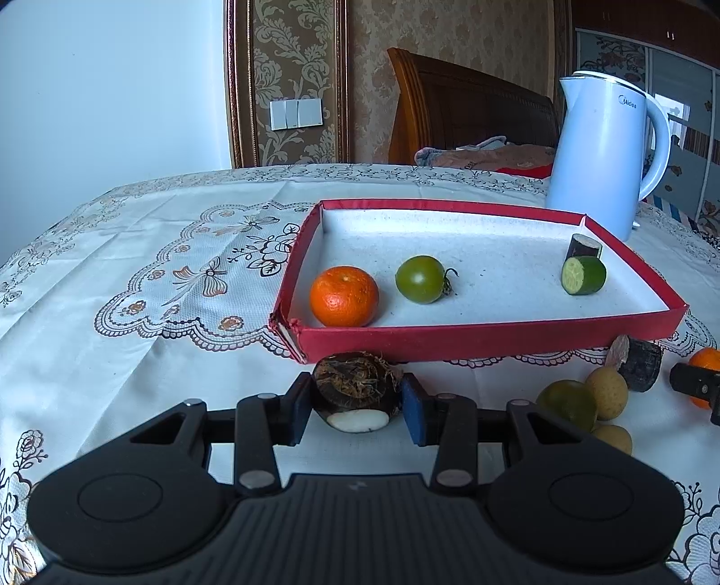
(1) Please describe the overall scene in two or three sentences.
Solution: A black gripper holds a round, dark brown item with a pale underside above a table covered with a white patterned cloth. Behind it is a shallow box with red sides and a white interior, containing an orange fruit, a round green fruit, a piece that resembles cut cucumber and a small dark piece. Further items of produce lie on the cloth to the right, with a light blue kettle, a wooden headboard and patterned wallpaper in the background.
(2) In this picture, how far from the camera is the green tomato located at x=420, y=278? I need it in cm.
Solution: 22.8 centimeters
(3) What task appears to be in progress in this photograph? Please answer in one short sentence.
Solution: The gripper appears to be moving pieces of produce between the table and the shallow box.
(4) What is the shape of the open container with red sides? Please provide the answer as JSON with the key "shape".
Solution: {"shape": "rectangular"}
